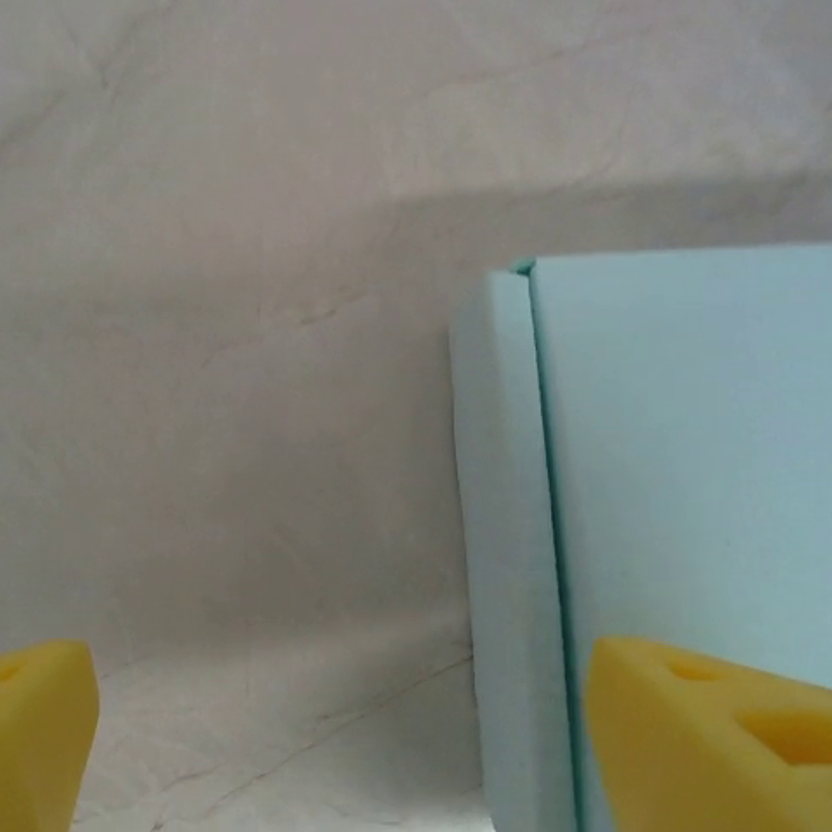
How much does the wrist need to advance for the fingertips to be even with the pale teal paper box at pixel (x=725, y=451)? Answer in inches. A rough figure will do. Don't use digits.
One inch.
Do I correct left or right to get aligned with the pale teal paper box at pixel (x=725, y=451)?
Right.
